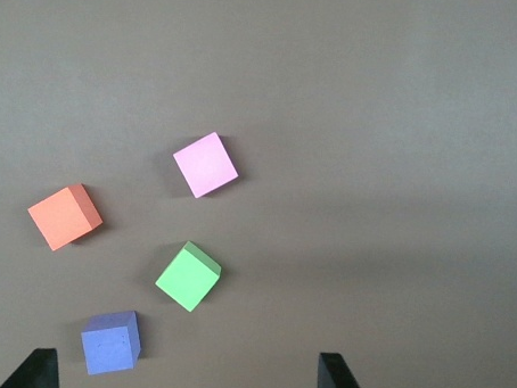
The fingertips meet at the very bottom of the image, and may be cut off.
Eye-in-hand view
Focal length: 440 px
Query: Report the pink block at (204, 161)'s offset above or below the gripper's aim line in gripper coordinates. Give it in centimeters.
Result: The TCP, moving up or down in the tool frame to center on the pink block at (204, 161), needs to go 8.7 cm up.
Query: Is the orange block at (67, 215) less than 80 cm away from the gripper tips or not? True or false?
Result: true
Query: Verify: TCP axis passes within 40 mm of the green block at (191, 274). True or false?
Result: false
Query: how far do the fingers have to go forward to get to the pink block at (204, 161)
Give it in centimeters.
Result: 39.1 cm ahead.
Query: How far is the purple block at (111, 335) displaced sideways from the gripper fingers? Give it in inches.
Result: Maybe 5.1 in left.
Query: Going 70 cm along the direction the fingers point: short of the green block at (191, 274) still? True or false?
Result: false
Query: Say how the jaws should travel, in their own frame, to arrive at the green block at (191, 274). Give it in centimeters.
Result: You'd move 2.2 cm left, 5.8 cm down and 39.9 cm forward.
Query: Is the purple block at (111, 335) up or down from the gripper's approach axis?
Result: Go down.
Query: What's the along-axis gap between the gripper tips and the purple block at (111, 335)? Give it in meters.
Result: That'd be 0.402 m.
